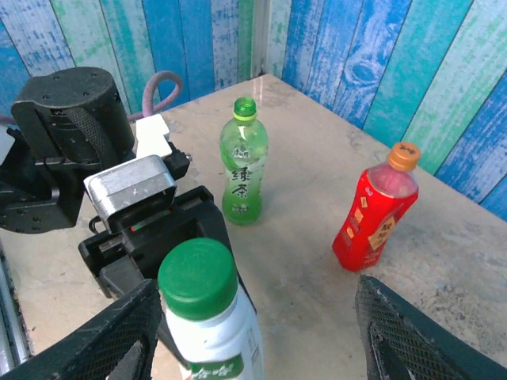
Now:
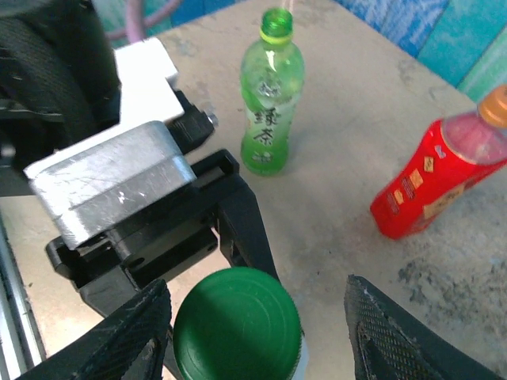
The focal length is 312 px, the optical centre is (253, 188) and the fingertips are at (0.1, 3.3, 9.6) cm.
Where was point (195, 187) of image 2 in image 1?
[181, 208]
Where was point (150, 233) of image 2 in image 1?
[149, 235]
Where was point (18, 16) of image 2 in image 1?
[80, 105]
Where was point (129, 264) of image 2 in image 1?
[134, 256]
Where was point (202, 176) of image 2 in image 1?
[186, 204]
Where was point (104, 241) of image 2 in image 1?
[118, 242]
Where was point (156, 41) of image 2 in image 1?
[159, 115]
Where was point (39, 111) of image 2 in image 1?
[82, 162]
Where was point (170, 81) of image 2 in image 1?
[166, 136]
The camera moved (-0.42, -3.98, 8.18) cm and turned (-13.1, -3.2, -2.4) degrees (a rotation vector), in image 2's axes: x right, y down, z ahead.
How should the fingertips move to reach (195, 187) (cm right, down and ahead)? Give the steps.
Match in image 1: (181, 208)
Lens distortion: small
With the camera's turn undone = (181, 208) rotated by (13.1, 3.2, 2.4) degrees = (199, 134)
Parallax in y = 134 - 187 = -53 px
Pixels from centre = 134 - 188 = -54 px
Depth = (focal length * move down - pixels from centre * move ahead) / parallax = (312 * (-3.98) - (-54) * 8.18) / (-53) = (-1241.76 - (-441.72)) / (-53) = -800.04 / (-53) = 15.1 cm
Right of the camera = (x - centre x) * depth / focal length = (195 - 253) * 15.1 / 312 = -2.8 cm
Down from the camera = (y - centre y) * depth / focal length = (187 - 188) * 15.1 / 312 = 0.0 cm
Offset = (right, down, depth) - fingertips = (-2.8, 0.0, 15.1) - (0.1, 3.3, 9.6) = (-2.9, -3.3, 5.5) cm
Would the fingertips close on that exact spot? no
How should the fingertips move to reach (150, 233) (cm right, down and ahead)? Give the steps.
Match in image 1: (149, 235)
Lens distortion: small
With the camera's turn undone = (149, 235) rotated by (13.1, 3.2, 2.4) degrees = (168, 159)
Parallax in y = 159 - 233 = -74 px
Pixels from centre = 159 - 188 = -29 px
Depth = (focal length * move down - pixels from centre * move ahead) / parallax = (312 * (-3.98) - (-29) * 8.18) / (-74) = (-1241.76 - (-237.22)) / (-74) = -1004.54 / (-74) = 13.6 cm
Right of the camera = (x - centre x) * depth / focal length = (150 - 253) * 13.6 / 312 = -4.5 cm
Down from the camera = (y - centre y) * depth / focal length = (233 - 188) * 13.6 / 312 = 2.0 cm
Offset = (right, down, depth) - fingertips = (-4.5, 2.0, 13.6) - (0.1, 3.3, 9.6) = (-4.6, -1.3, 4.0) cm
Would the fingertips close on that exact spot? no
